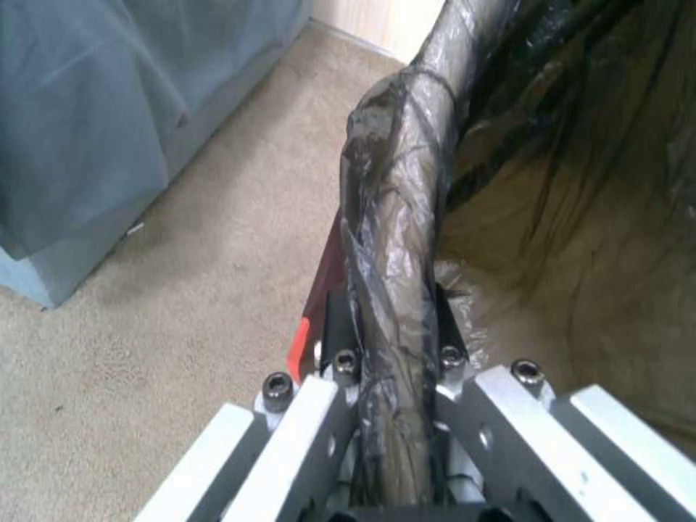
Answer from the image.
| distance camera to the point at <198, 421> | 38.5 cm |
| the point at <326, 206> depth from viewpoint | 58.9 cm |
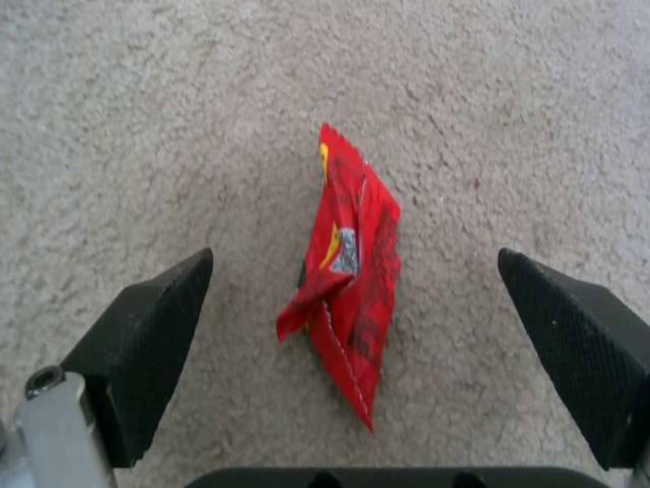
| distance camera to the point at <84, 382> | 6.8 cm |
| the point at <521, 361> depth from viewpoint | 13.5 cm |
